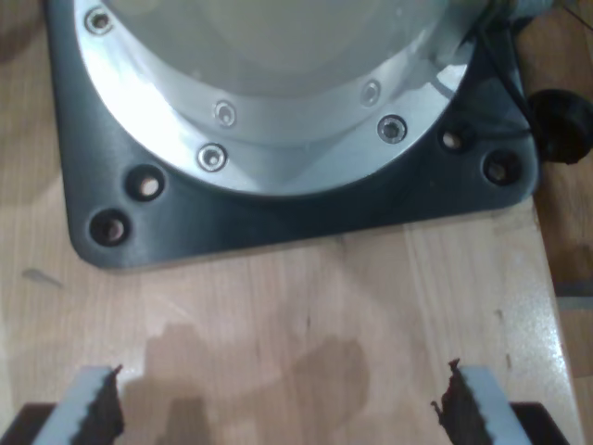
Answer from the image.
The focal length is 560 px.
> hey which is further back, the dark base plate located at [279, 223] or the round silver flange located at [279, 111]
The dark base plate
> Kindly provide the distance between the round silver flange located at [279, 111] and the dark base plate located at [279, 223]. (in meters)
Approx. 0.038 meters
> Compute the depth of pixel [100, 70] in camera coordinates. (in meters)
Approx. 0.168 meters
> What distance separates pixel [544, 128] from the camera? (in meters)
Approx. 0.180 meters
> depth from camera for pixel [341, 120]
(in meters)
Approx. 0.161 meters
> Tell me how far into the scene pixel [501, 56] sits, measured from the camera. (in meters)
Approx. 0.178 meters
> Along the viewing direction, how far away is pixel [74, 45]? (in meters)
Approx. 0.178 meters
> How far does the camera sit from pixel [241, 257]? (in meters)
Approx. 0.178 meters
